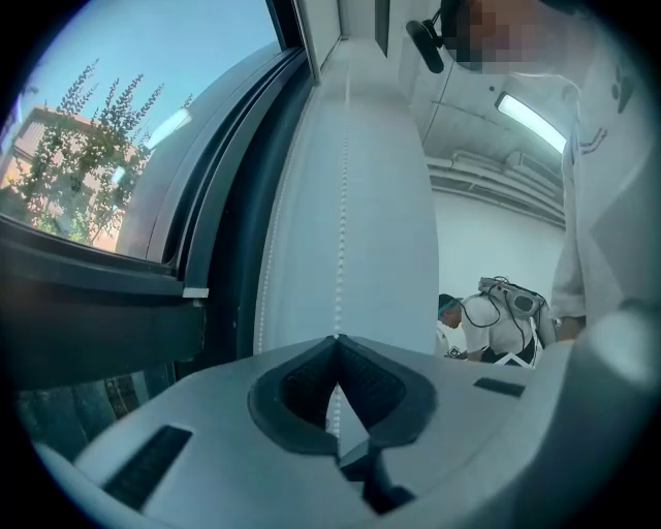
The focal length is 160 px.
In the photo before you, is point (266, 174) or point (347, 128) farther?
point (347, 128)

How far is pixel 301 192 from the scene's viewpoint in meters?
0.210

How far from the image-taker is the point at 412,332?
0.523 feet

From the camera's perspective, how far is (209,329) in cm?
15.2

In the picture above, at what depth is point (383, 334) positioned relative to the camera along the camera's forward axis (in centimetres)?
16.4

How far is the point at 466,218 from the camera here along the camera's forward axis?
1.631m

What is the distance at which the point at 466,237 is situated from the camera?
158.2cm

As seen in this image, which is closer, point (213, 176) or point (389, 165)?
point (213, 176)

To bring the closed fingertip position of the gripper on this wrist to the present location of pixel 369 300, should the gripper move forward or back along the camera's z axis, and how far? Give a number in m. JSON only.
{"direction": "forward", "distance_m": 0.063}

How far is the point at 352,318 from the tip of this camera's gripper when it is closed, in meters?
0.065

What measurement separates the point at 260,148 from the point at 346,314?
265 millimetres

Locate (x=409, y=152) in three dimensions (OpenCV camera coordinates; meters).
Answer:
(0.122, -0.174, 0.200)

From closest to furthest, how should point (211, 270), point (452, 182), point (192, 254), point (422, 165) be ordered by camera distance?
point (192, 254), point (211, 270), point (422, 165), point (452, 182)

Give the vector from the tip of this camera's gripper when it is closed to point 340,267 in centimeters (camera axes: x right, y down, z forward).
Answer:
(0.2, -4.9, 7.4)

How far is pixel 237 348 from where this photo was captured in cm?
14.8

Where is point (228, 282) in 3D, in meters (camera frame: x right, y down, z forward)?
(-0.118, 0.022, 0.159)

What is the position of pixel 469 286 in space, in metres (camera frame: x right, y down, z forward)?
(1.595, 0.274, 1.455)

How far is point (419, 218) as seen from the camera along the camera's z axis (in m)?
0.180

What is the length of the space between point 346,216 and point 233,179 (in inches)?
6.09

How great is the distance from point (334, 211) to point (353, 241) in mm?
49

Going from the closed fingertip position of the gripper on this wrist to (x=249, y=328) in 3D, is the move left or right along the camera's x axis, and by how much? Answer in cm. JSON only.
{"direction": "left", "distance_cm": 10.9}

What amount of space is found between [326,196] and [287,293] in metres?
0.138

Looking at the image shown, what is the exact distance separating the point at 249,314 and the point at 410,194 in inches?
10.12

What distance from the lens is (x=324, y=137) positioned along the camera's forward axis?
0.739ft

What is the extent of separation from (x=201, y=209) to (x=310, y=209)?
0.130 metres

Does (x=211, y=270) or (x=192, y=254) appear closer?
(x=192, y=254)

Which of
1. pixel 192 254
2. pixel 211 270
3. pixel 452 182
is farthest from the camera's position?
pixel 452 182
